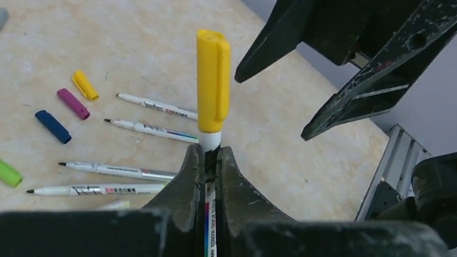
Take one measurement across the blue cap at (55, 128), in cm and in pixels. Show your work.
Physical span ≈ 4.3 cm
Opposite edges: (39, 111), (68, 141)
Span in the image = sqrt((68 - 39)^2 + (141 - 111)^2) = 42 px
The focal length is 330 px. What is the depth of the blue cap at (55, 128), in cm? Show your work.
Distance from the camera = focal length * physical span / span in the image = 330 * 4.3 / 42 = 33.8 cm
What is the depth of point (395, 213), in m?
0.42
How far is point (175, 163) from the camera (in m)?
0.38
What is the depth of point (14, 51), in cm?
37.1
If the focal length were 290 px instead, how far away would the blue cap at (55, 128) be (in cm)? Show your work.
Distance from the camera = focal length * physical span / span in the image = 290 * 4.3 / 42 = 29.7 cm
